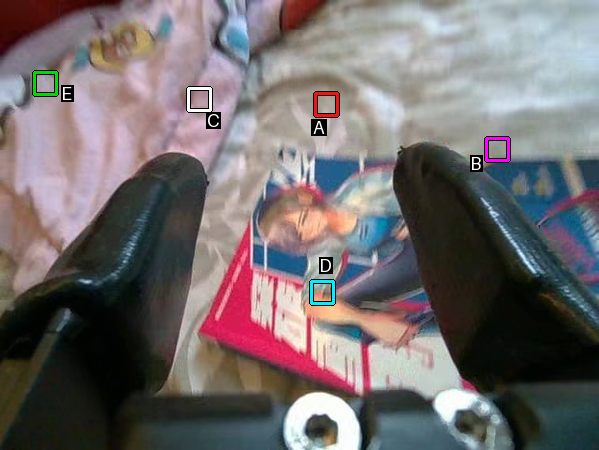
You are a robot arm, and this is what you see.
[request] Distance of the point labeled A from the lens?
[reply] Its depth is about 33.3 cm.
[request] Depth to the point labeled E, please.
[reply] That's 43.6 cm.
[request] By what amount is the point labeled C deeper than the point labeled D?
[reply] About 13.5 cm further away.
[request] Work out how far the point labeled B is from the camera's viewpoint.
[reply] The camera is 24.4 cm from the point labeled B.
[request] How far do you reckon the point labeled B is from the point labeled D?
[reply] Close to 14.8 cm.
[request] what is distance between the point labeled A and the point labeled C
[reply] They're about 12.2 cm apart.
